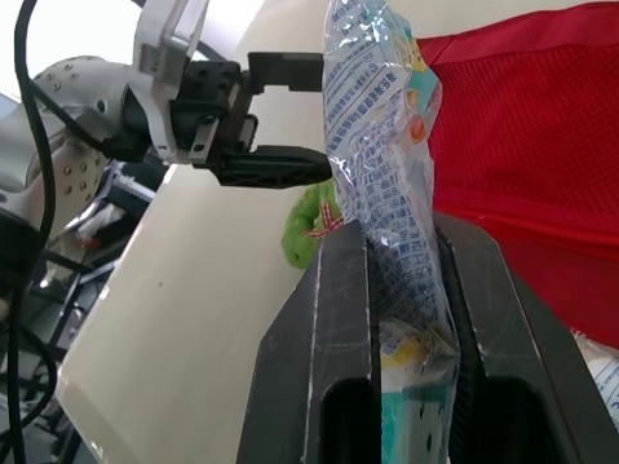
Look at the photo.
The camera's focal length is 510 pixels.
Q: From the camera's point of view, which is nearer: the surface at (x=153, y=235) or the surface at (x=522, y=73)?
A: the surface at (x=522, y=73)
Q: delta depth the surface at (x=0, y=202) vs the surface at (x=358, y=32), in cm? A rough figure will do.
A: 20 centimeters
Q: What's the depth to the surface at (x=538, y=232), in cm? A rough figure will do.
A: 22 centimeters
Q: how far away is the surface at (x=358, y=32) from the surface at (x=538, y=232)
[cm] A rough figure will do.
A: 17 centimeters
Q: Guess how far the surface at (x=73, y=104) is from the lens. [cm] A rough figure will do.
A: 30 centimeters
